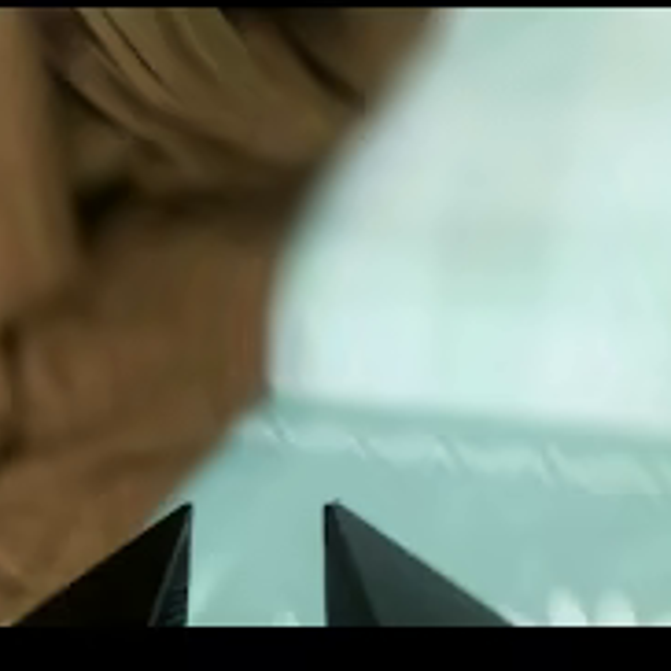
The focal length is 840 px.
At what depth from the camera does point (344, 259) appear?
329 millimetres

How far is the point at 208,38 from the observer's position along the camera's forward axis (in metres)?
0.309

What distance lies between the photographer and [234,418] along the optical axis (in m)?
0.361

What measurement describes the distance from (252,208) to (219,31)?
0.217 ft

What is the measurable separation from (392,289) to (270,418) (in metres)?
0.078

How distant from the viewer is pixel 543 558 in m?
0.336

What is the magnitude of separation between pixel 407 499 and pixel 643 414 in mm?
95

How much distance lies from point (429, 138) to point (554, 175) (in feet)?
0.147

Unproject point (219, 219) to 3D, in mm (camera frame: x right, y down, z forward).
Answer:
(-47, -47, 338)

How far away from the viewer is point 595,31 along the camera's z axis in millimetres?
285

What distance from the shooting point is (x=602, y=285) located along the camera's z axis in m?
0.304

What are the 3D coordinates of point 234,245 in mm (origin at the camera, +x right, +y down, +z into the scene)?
(-41, -36, 340)

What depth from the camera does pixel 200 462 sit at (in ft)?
1.223

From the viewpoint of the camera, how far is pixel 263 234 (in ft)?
1.102

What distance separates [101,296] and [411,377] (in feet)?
0.445

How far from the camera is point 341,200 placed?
1.063 feet

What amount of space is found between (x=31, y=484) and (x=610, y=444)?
10.21 inches

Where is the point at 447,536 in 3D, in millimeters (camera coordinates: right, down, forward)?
(45, 81, 345)
